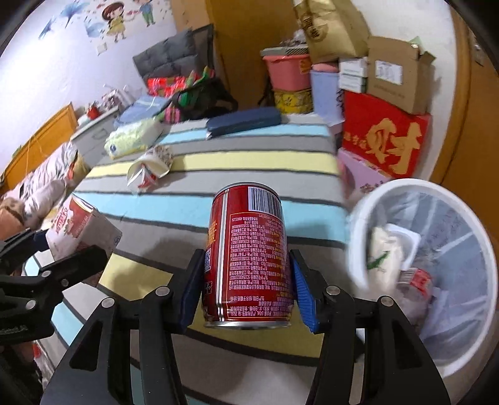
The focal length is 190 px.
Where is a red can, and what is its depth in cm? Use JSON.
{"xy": [249, 255], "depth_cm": 8.4}
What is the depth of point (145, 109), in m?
0.736
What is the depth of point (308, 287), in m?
0.075
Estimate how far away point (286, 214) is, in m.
0.185
